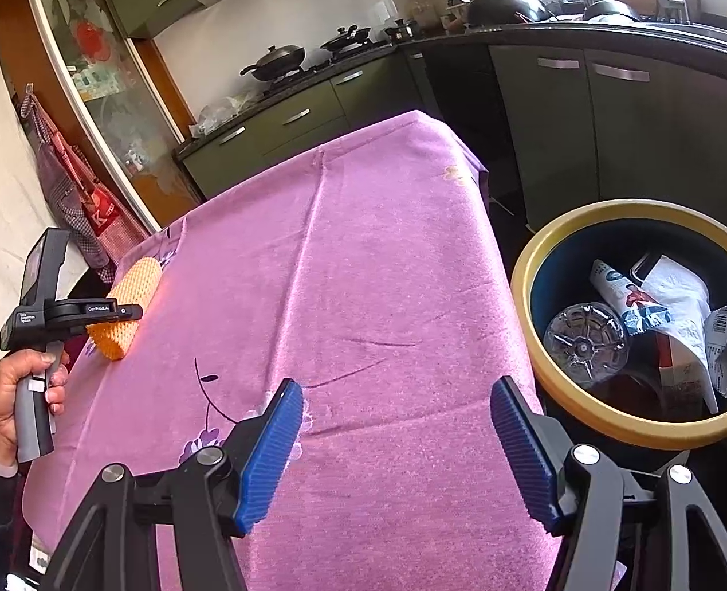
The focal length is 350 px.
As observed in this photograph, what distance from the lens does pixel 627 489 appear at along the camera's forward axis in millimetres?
56

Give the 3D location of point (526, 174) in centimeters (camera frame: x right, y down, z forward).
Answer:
(50.1, -38.1, 97.8)

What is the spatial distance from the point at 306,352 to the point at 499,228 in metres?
1.199

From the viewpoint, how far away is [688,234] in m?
0.214

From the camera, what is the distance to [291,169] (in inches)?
18.56

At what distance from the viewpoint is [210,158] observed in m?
1.632

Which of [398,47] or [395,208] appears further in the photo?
[398,47]

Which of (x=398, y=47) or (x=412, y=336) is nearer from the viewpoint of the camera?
(x=412, y=336)

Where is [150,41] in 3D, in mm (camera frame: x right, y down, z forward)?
(-1399, -1601, 1509)

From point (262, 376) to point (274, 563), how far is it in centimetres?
11.8

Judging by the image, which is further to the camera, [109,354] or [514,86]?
[514,86]

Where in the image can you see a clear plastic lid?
[585,345]

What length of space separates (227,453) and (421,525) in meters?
0.085

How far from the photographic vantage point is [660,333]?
0.177m

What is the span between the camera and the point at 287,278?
0.292 metres

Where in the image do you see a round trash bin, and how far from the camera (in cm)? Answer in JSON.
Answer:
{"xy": [653, 437], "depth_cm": 12.6}

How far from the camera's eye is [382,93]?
61.78 inches

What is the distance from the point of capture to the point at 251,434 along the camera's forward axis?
8.7cm

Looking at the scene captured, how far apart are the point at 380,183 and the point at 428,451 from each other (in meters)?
0.279
